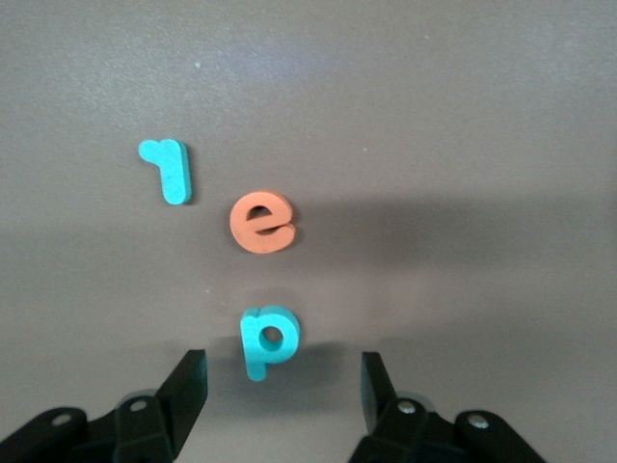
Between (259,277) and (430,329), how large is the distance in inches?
3.13

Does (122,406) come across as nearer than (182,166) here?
Yes

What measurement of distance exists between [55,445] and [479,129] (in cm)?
17.3

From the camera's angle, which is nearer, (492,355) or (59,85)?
(59,85)

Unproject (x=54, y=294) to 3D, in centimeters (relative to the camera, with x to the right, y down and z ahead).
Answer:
(-11.4, 2.7, 16.4)

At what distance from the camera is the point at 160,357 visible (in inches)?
6.68

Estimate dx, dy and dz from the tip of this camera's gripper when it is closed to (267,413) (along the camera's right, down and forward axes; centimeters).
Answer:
(-1.0, 2.6, 1.2)

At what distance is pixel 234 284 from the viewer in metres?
0.16

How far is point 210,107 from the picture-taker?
14.8 centimetres

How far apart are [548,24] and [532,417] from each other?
171 mm

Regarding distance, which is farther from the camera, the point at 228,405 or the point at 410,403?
the point at 228,405

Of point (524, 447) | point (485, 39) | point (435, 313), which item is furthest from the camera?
point (435, 313)

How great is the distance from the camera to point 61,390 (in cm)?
17.3

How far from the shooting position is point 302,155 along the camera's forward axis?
0.15 metres

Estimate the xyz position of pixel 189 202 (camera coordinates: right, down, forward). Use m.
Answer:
(-0.051, -0.013, 0.155)

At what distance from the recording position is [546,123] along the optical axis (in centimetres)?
14.8

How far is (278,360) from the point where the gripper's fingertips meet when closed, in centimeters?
0.5

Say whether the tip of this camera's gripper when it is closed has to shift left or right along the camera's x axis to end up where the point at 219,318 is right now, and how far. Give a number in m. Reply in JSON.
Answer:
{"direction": "left", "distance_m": 0.030}

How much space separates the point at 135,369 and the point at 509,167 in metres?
0.19

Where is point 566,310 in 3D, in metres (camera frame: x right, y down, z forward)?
(0.113, 0.034, 0.164)

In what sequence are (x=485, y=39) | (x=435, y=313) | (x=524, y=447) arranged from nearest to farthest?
(x=524, y=447) → (x=485, y=39) → (x=435, y=313)

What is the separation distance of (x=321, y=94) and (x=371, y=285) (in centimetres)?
8.2

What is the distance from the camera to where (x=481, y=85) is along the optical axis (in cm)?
14.5

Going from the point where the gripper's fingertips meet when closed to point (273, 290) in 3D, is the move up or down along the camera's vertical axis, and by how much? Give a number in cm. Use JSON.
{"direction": "up", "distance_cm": 3.5}

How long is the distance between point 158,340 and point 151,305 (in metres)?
0.02

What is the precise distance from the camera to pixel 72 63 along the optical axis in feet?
0.47

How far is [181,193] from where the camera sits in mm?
149
